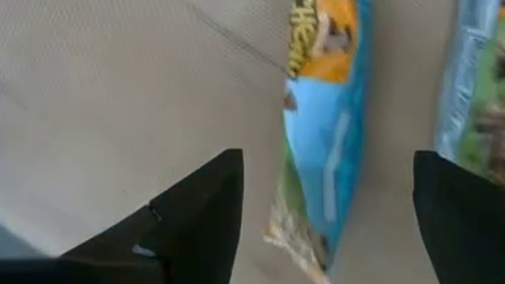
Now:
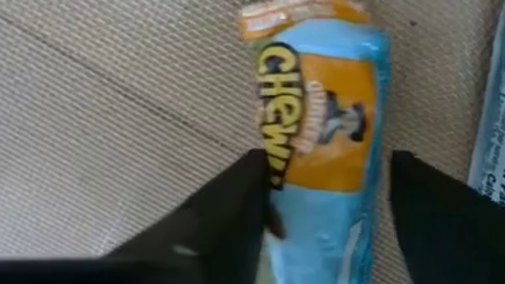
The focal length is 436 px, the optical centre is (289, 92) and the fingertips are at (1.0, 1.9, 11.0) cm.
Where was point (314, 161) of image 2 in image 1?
[318, 63]
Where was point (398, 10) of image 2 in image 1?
out of view
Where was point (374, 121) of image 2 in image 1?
[357, 38]
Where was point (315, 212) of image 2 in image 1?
[316, 95]
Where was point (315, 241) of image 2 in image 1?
[314, 115]
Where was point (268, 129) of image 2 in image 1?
[294, 44]
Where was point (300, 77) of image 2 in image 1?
[315, 10]
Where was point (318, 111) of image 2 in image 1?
[323, 32]
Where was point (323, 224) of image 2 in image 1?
[320, 104]
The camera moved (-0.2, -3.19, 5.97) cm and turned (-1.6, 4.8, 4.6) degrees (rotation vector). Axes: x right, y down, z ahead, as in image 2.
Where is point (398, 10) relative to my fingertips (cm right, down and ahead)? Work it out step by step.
Match in image 1: out of view, so can't triangulate
Depth ≈ 11.1 cm
Right of the camera = (x - centre x) × depth / focal length = (398 - 289) × 11.1 / 436 = 2.8 cm
Down from the camera = (y - centre y) × depth / focal length = (10 - 92) × 11.1 / 436 = -2.1 cm
Offset = (right, down, depth) - fingertips = (2.8, -2.1, 11.1) - (1.0, 1.9, 11.0) = (1.8, -4.0, 0.1) cm
Between the fingers? no
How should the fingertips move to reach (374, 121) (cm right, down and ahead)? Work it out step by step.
Match in image 1: (357, 38)
Lens distortion: small
Without the rotation = (357, 38) rotated by (1.6, -4.8, -4.6) degrees = (315, 22)
Parallax in y = 22 - 121 = -99 px
Pixels from centre = 22 - 92 = -70 px
Depth = (focal length × move down - pixels from centre × move ahead) / parallax = (436 × (-3.19) - (-70) × 5.97) / (-99) = (-1390.84 - (-417.9)) / (-99) = -972.94 / (-99) = 9.8 cm
Right of the camera = (x - centre x) × depth / focal length = (374 - 289) × 9.8 / 436 = 1.9 cm
Down from the camera = (y - centre y) × depth / focal length = (121 - 92) × 9.8 / 436 = 0.7 cm
Offset = (right, down, depth) - fingertips = (1.9, 0.7, 9.8) - (1.0, 1.9, 11.0) = (0.9, -1.2, -1.2) cm
Between the fingers? maybe
